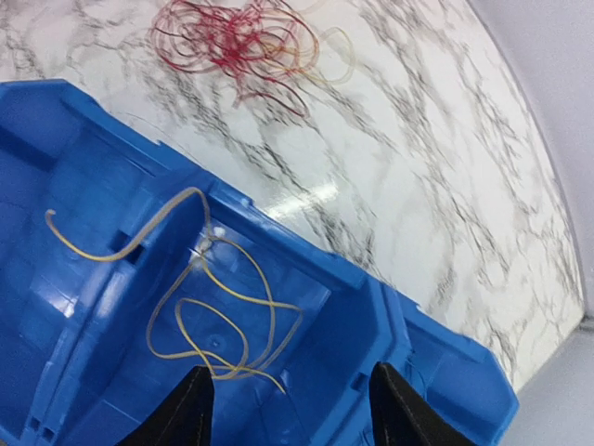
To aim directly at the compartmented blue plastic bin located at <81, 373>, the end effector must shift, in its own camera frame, down.
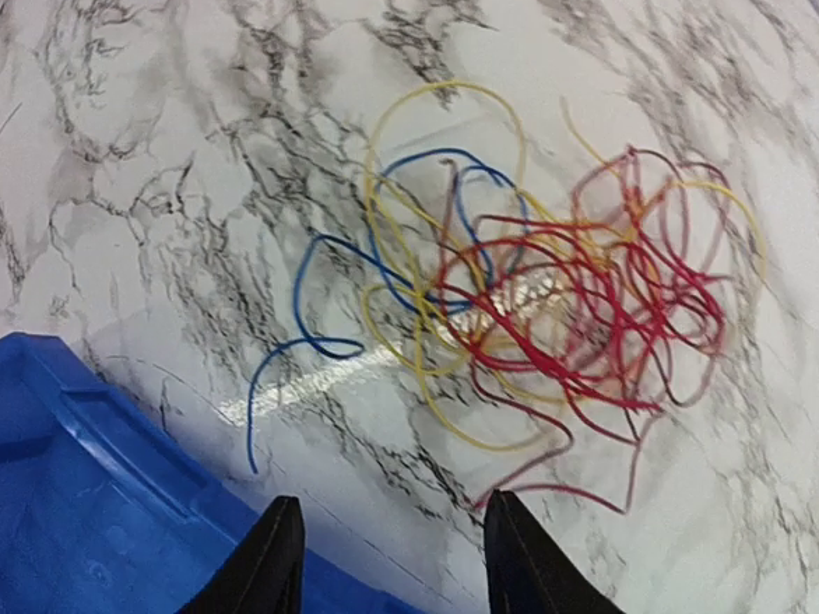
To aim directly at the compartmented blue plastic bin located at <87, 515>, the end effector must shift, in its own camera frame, down.
